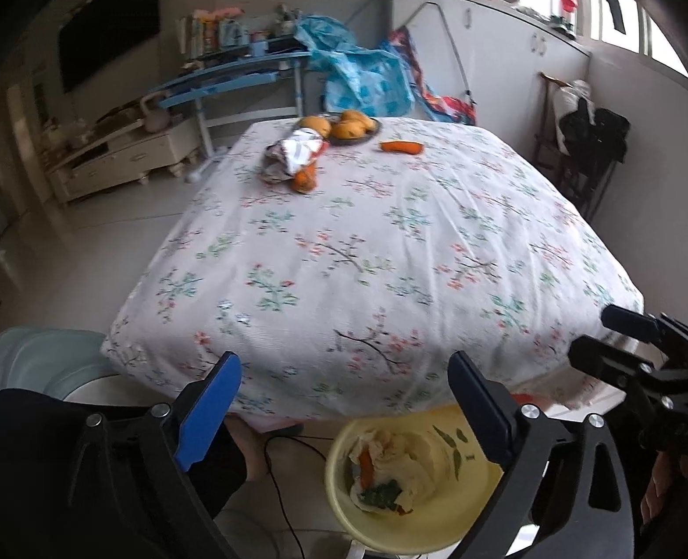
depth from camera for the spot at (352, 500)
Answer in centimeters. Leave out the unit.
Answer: 34
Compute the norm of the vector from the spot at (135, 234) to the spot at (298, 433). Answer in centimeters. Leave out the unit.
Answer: 110
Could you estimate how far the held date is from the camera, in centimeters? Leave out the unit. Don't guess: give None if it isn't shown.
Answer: None
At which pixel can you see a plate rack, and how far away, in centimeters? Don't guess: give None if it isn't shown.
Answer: None
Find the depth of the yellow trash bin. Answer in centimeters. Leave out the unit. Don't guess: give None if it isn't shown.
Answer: 21
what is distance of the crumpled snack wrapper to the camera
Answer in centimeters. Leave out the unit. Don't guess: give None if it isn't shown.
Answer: 25
